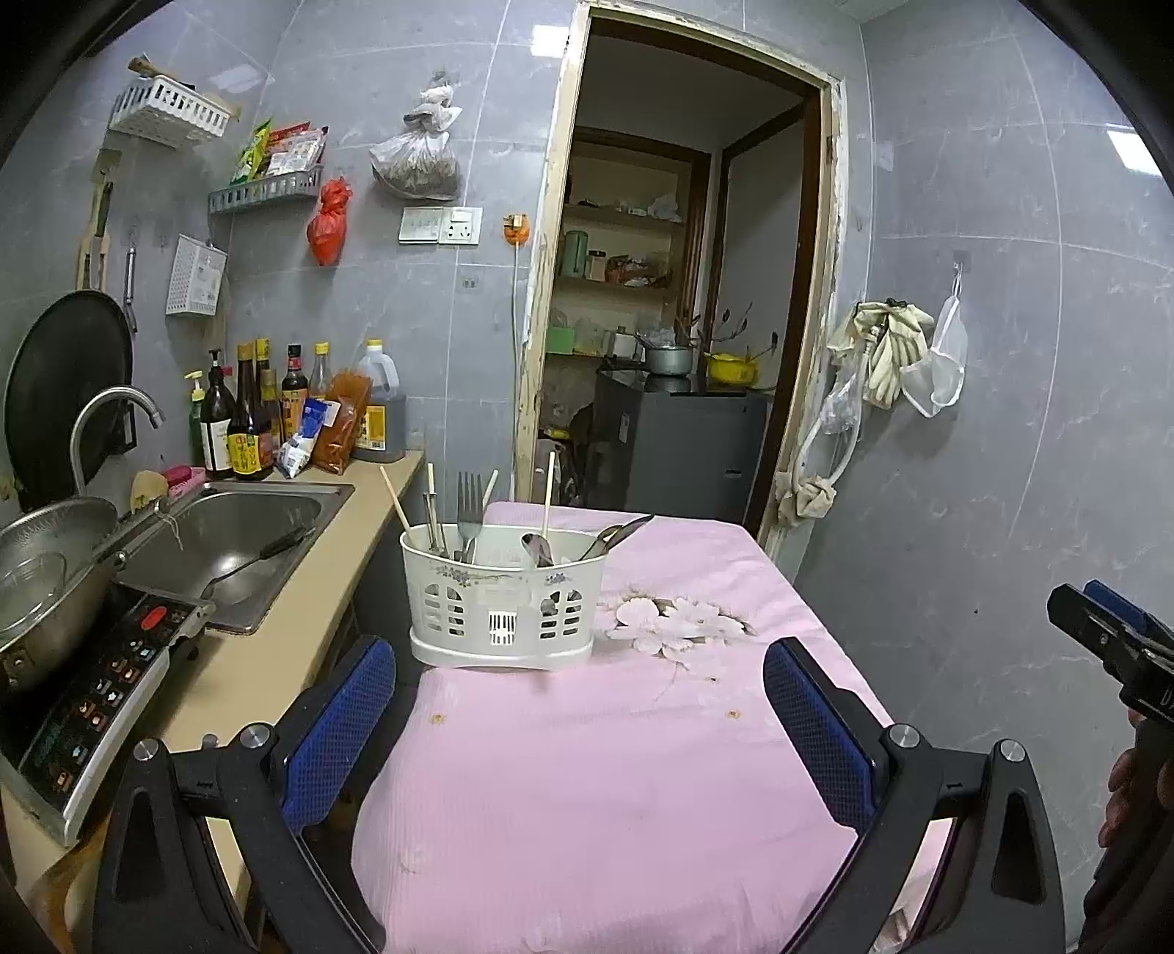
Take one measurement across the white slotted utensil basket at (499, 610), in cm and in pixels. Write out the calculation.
Actual span ~ 17.2 cm
Edge pixels: (408, 594), (596, 599)
Span in the image = sqrt((596 - 408)**2 + (599 - 594)**2) = 188 px
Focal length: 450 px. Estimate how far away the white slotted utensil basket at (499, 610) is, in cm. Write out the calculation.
Distance from the camera = focal length * actual span / span in the image = 450 * 17.2 / 188 = 41.2 cm
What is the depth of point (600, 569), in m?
0.401
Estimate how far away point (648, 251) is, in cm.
203.1
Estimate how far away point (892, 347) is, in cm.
78.5
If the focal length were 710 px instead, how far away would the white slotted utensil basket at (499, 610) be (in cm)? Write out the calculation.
Distance from the camera = focal length * actual span / span in the image = 710 * 17.2 / 188 = 65.0 cm
